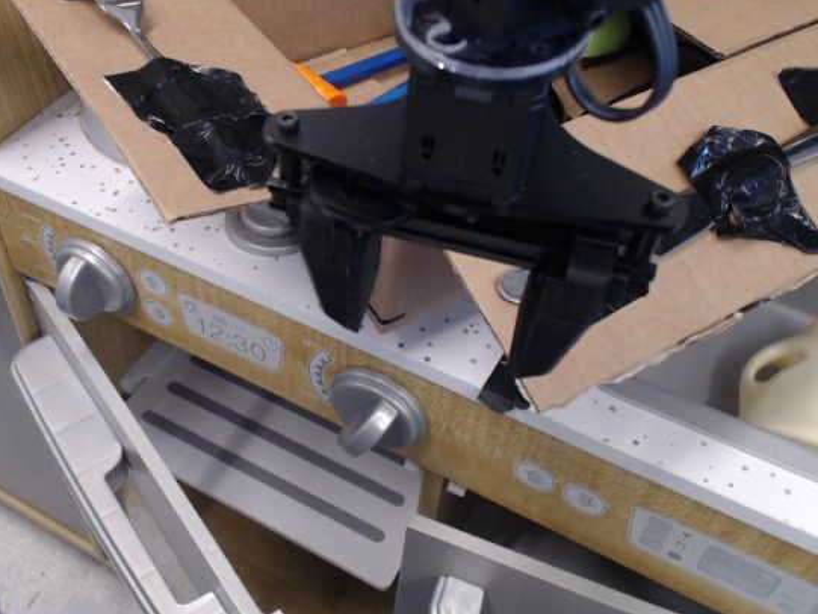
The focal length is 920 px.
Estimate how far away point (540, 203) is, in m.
0.215
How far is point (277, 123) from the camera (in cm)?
23.2
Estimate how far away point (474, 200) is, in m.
0.215
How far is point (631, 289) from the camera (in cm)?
23.1
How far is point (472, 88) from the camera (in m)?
0.179
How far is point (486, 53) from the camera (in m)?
0.176
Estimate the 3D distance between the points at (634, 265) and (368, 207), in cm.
6.8
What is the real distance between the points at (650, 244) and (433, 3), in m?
0.081
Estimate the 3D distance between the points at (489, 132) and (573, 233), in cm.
4.9
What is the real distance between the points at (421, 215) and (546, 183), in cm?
3.4
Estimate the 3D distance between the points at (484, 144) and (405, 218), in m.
0.041
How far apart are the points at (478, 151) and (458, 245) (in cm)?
4.1
